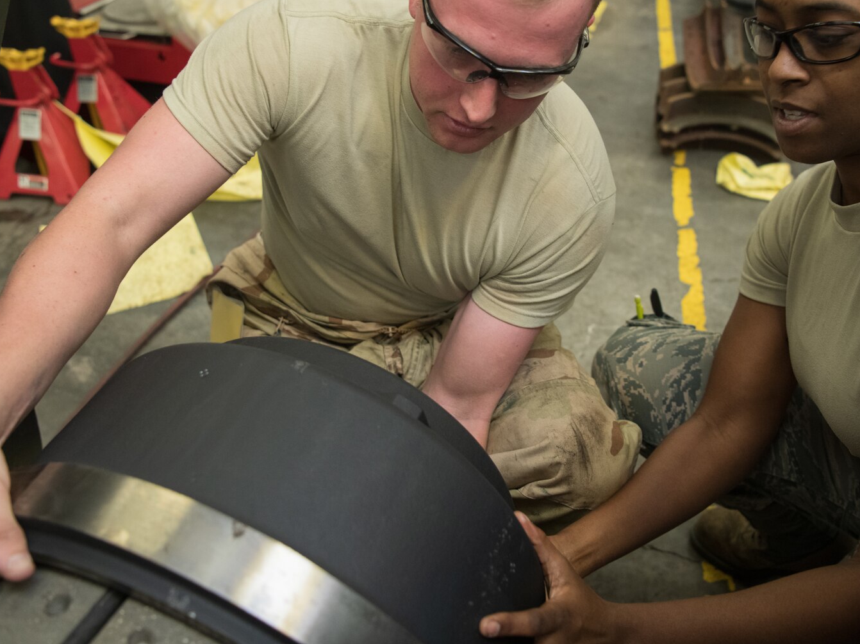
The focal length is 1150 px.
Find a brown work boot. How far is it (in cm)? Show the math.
Position in the image: (754, 548)
Edge pixels: (691, 536), (840, 560)
Apparent span = sqrt((840 - 691)^2 + (560 - 536)^2) = 151 px
True span: about 19.2 cm
Distance from the camera = focal length * true span / apparent span = 1150 * 19.2 / 151 = 146.2 cm
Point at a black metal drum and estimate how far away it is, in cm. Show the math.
Position in the image: (263, 516)
Edge pixels: (17, 511), (525, 537)
Apparent span = sqrt((525 - 17)^2 + (537 - 511)^2) = 509 px
True span: about 35.8 cm
Distance from the camera = focal length * true span / apparent span = 1150 * 35.8 / 509 = 80.9 cm
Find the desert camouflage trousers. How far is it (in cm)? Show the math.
Position in the image: (526, 420)
Edge pixels: (218, 271), (630, 470)
Apparent span = sqrt((630 - 218)^2 + (470 - 271)^2) = 458 px
True span: about 51.6 cm
Distance from the camera = focal length * true span / apparent span = 1150 * 51.6 / 458 = 129.6 cm
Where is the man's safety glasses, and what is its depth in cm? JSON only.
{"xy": [823, 39], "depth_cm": 104.0}
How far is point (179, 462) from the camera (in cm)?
81.1
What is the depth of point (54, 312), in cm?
99.2
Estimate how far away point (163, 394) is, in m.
0.86
